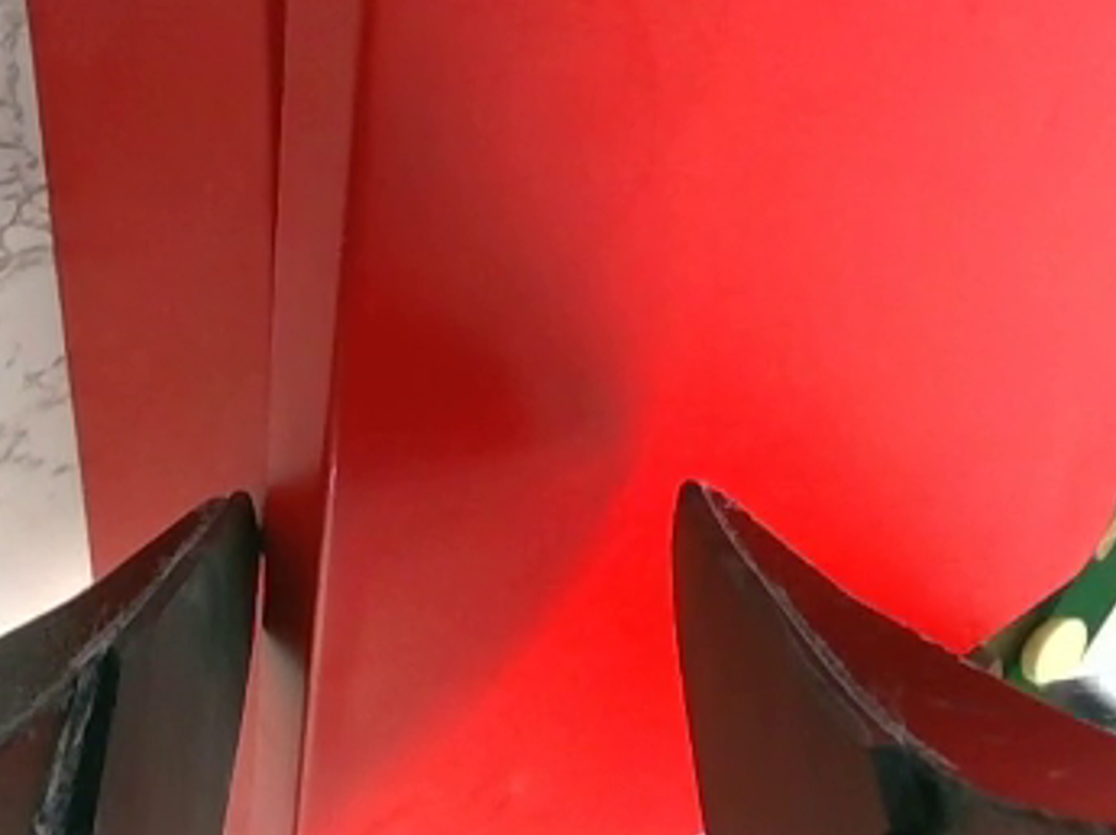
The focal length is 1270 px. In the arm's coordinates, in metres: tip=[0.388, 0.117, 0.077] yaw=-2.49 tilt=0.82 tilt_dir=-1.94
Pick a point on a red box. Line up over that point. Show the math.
Red box: at (777, 131)
Going straight down, the gripper lands at: (457, 519)
Gap right in the image ~ 0.046 m
Gap up in the image ~ 0.038 m
Image right, in the arm's axes = (cos(yaw), sin(yaw)) = (cos(-2.49), sin(-2.49)) = (-0.795, -0.606)
Image up, in the arm's axes = (-sin(yaw), cos(yaw)) = (0.606, -0.795)
Move = gap right * image right + gap up * image up = 0.046 * (-0.795, -0.606) + 0.038 * (0.606, -0.795) = (-0.014, -0.058) m
Target = tip + move = (0.388, 0.117) + (-0.014, -0.058) = (0.374, 0.059) m
Distance to move = sqrt((-0.014)**2 + (-0.058)**2) = 0.060 m
Already lined up (within 0.02 m)? 0.060 >= 0.02, so no
